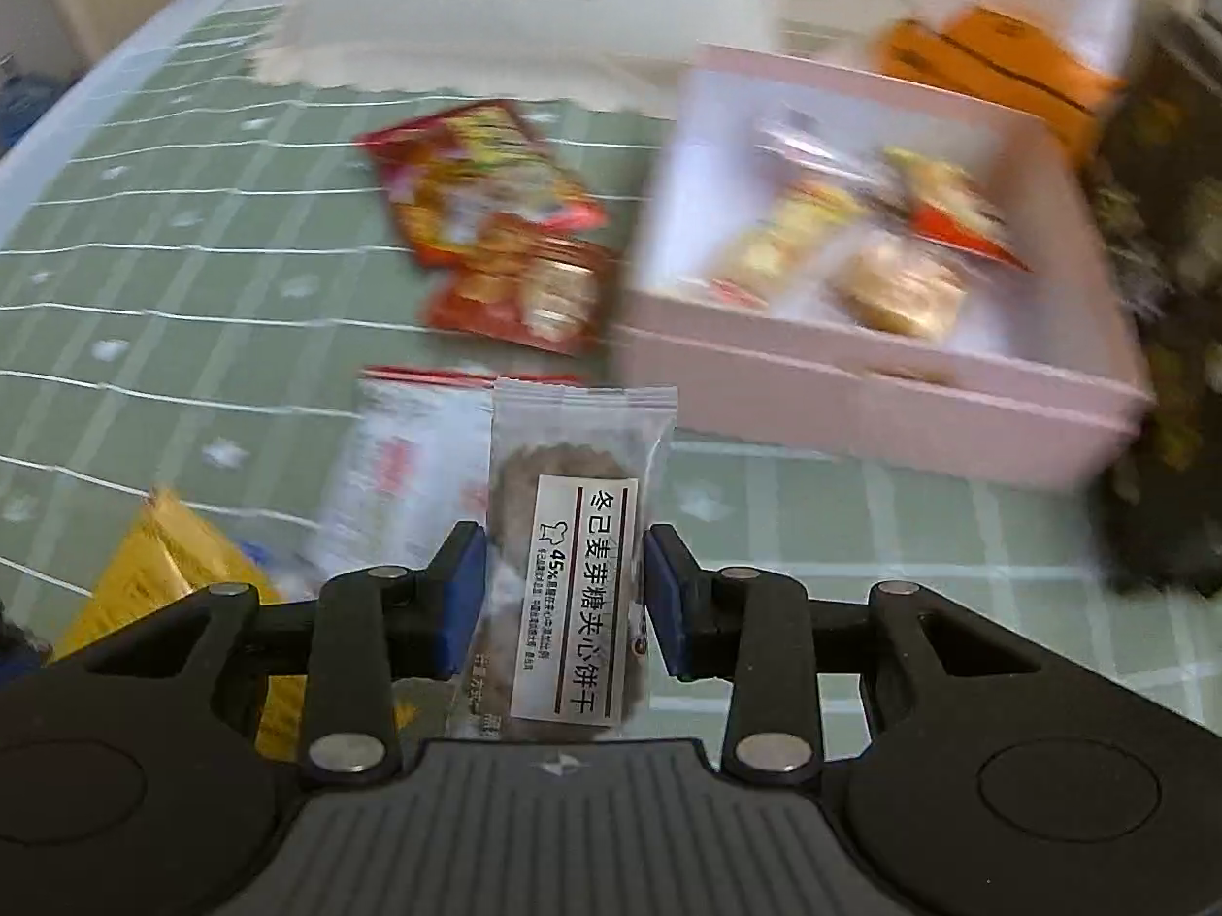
### By the rule that equal-sized things look smaller with distance, which of two equal-sized objects at these positions would seem largest, the white packet located at <554, 665> or the red-orange packet located at <533, 288>?
the white packet

### Would it be wrong to call the red-orange packet located at <533, 288> the smaller one compared with the pink box located at <1035, 393>?
no

### If your backpack had only a little room left, which would be harder to squeeze in: the pink box located at <1035, 393> or the red-orange packet located at <533, 288>?
the pink box

